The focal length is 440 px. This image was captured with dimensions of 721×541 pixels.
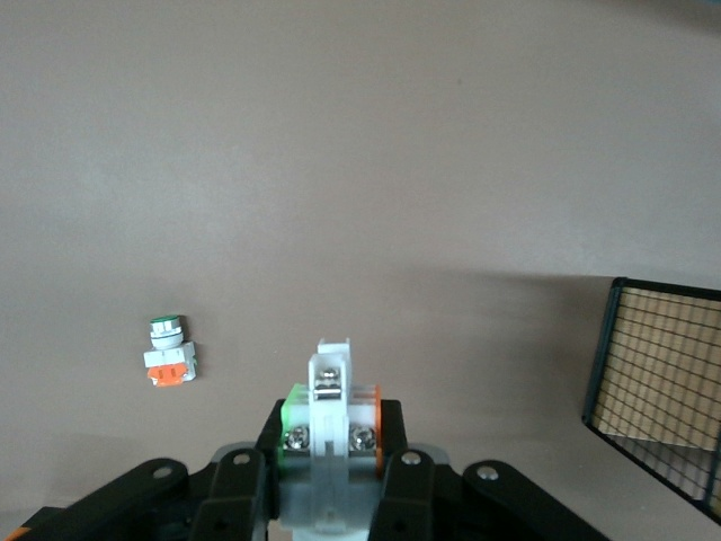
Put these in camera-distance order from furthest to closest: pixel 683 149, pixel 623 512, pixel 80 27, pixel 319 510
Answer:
pixel 623 512 > pixel 683 149 > pixel 80 27 > pixel 319 510

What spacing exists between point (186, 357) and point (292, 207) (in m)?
0.173

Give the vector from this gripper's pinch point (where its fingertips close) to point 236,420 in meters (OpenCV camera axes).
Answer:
(-0.119, 0.084, 0.274)

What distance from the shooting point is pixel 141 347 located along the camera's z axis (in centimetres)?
42.9

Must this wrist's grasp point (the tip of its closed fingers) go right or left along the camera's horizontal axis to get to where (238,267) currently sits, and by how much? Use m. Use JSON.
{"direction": "left", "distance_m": 0.112}

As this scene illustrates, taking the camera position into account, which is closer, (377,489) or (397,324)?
(377,489)

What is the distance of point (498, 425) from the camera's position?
1.476 ft

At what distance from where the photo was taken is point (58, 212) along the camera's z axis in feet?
1.359

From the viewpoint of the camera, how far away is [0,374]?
1.395ft

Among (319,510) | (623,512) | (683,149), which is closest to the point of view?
(319,510)

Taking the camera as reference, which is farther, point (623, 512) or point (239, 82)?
point (623, 512)

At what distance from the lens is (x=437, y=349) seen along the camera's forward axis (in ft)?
1.446

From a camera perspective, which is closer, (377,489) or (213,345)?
(377,489)

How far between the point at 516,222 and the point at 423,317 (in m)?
0.132

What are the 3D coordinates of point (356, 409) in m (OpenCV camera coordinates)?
(-0.002, 0.041, 0.133)

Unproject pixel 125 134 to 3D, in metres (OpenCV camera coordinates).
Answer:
(-0.226, -0.133, 0.411)

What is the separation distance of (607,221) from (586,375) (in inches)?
6.28

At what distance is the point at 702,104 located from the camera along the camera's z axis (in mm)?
430

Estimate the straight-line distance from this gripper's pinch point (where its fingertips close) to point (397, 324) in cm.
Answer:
27.6

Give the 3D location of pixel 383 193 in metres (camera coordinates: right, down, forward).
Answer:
(0.019, -0.080, 0.426)

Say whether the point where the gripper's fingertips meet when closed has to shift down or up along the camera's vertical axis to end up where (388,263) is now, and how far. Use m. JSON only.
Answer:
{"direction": "up", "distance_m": 0.074}

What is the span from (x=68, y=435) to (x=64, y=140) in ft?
0.950

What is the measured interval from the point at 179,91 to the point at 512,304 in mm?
383

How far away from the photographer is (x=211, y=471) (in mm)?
119

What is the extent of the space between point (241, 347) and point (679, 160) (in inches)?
18.76

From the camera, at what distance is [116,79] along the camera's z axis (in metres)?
0.406

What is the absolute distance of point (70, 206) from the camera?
0.414 m
